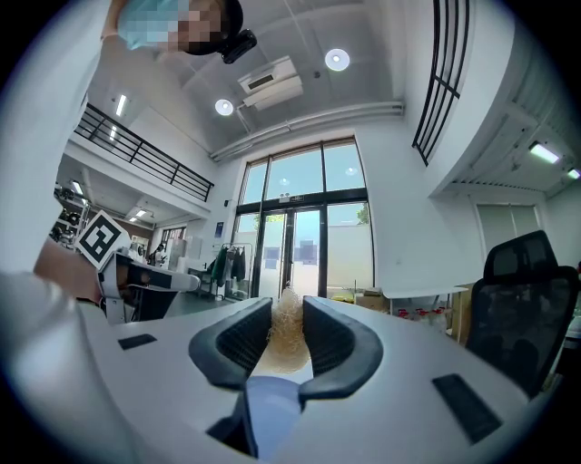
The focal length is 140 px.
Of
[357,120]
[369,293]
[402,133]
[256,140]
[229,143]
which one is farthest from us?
[229,143]

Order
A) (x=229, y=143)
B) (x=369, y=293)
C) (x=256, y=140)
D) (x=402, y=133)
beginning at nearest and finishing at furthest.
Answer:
(x=369, y=293), (x=402, y=133), (x=256, y=140), (x=229, y=143)

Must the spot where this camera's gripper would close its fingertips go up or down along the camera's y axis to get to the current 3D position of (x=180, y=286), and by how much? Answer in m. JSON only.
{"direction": "down", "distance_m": 0.029}

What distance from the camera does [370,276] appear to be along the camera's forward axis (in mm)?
2175

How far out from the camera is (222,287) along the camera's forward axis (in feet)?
10.67

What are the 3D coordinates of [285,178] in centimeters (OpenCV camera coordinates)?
(-8.1, -138.1, 355.8)

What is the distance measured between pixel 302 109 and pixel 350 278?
4721 millimetres

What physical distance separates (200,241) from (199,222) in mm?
767

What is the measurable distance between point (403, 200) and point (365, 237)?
3.253 feet

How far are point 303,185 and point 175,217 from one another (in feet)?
17.31

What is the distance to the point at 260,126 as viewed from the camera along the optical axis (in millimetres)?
3926

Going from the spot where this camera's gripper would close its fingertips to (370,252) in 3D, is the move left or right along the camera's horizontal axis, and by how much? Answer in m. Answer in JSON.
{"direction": "right", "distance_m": 1.524}

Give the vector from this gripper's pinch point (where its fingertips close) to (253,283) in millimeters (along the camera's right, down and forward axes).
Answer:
(-795, 1174, 2896)

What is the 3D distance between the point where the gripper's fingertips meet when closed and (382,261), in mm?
2463

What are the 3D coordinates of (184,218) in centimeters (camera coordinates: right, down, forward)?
(-394.6, -43.3, 449.8)

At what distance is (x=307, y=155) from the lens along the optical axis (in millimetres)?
3505

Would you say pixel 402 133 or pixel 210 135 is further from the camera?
pixel 210 135

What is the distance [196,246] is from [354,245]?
4.22 m

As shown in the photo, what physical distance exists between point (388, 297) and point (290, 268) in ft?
6.19

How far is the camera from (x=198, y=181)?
3.89 meters

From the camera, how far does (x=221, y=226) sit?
11.866 feet

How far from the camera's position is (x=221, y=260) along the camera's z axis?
298.2cm

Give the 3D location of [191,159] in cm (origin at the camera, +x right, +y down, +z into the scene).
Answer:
(-313.9, -230.2, 359.3)

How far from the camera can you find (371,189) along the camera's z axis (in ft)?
7.73

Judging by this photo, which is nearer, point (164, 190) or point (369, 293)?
point (369, 293)

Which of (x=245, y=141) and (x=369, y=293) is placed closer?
(x=369, y=293)

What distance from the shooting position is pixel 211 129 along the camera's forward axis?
3.77 meters
